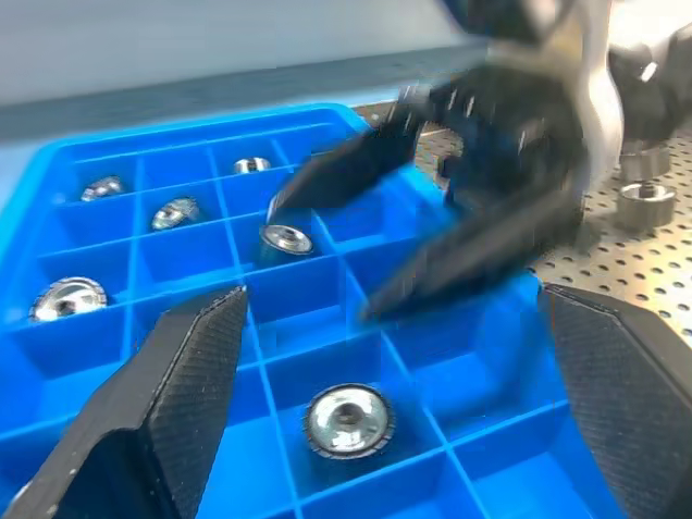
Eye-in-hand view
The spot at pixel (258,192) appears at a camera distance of 30.4 cm.
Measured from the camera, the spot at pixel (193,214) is 27.7 cm away.
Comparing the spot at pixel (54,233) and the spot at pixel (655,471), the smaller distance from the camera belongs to the spot at pixel (655,471).
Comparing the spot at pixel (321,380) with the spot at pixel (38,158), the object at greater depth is the spot at pixel (38,158).
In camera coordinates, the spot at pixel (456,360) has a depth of 20.8 cm.
